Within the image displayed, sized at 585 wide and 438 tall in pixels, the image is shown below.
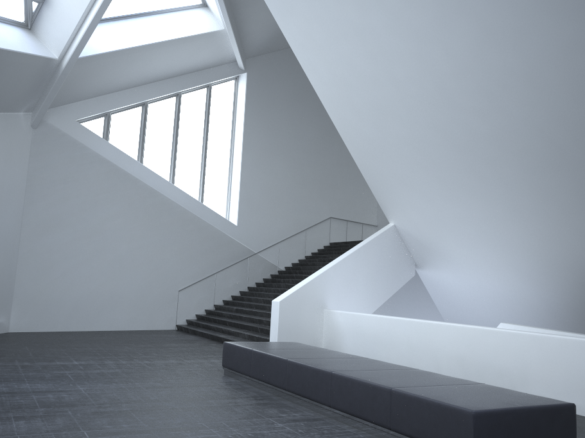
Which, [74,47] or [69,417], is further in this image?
[74,47]

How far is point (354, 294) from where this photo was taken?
15633mm

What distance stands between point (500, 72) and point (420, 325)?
4.98m

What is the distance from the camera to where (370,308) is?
53.7 feet

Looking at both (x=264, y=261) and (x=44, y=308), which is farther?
(x=264, y=261)

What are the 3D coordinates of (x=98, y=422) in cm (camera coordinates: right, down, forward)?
(-213, 225, 627)

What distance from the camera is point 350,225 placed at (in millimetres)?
25553

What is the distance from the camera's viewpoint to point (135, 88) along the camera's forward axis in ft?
59.1

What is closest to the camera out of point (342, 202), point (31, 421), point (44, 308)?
point (31, 421)

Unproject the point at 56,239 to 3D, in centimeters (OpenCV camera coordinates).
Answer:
(-667, 58, 1601)

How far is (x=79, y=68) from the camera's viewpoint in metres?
15.2

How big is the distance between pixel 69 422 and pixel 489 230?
34.4 feet

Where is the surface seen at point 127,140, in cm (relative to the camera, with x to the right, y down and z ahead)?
(-538, -257, 1842)

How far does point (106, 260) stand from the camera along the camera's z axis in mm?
17059

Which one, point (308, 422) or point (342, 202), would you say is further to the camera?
point (342, 202)

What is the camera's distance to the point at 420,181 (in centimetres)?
1431

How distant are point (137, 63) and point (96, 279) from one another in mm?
6550

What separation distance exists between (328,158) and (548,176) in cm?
1461

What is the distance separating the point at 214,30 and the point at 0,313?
1048cm

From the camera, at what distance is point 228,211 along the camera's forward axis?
69.5 ft

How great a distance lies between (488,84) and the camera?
980cm

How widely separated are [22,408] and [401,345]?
7.41 m

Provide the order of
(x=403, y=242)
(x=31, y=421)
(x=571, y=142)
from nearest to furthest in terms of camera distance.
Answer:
(x=31, y=421) → (x=571, y=142) → (x=403, y=242)
